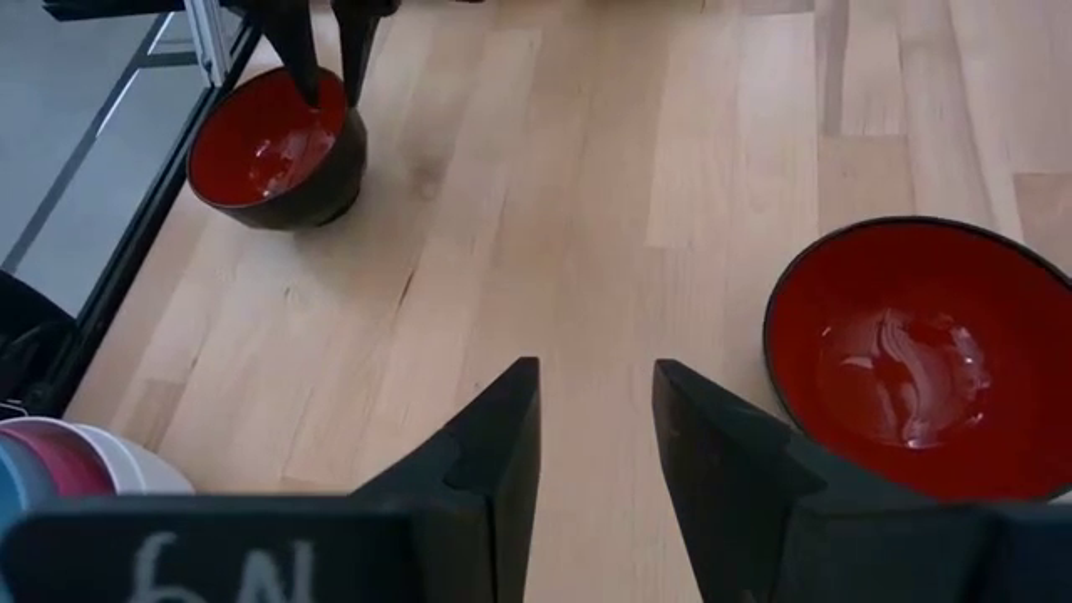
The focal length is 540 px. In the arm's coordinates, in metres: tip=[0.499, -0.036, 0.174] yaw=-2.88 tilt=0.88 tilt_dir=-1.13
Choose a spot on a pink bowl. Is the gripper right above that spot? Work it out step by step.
Pink bowl: pixel (76, 468)
Going straight down, the gripper lands at: (630, 513)
Error right in the image ≈ -0.238 m
Error up in the image ≈ 0.012 m
Image right, in the arm's axes = (cos(yaw), sin(yaw)) = (cos(-2.88), sin(-2.88)) = (-0.966, -0.259)
Image up, in the arm's axes = (-sin(yaw), cos(yaw)) = (0.259, -0.966)
Move = error right × image right + error up × image up = -0.238 × (-0.966, -0.259) + 0.012 × (0.259, -0.966) = (0.233, 0.050) m
New position = tip + move = (0.499, -0.036) + (0.233, 0.050) = (0.732, 0.014) m
Length of the move = √(0.233² + 0.050²) = 0.238 m
Lined up (within 0.02 m)? 0.238 ≥ 0.02, so no
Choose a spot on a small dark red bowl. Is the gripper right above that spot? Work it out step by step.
Small dark red bowl: pixel (277, 151)
Going straight down, the gripper lands at: (630, 513)
Error right in the image ≈ -0.223 m
Error up in the image ≈ 0.236 m
Image right, in the arm's axes = (cos(yaw), sin(yaw)) = (cos(-2.88), sin(-2.88)) = (-0.966, -0.259)
Image up, in the arm's axes = (-sin(yaw), cos(yaw)) = (0.259, -0.966)
Move = error right × image right + error up × image up = -0.223 × (-0.966, -0.259) + 0.236 × (0.259, -0.966) = (0.277, -0.170) m
New position = tip + move = (0.499, -0.036) + (0.277, -0.170) = (0.776, -0.206) m
Length of the move = √(0.277² + (-0.170)²) = 0.325 m
Lined up (within 0.02 m)? 0.325 ≥ 0.02, so no
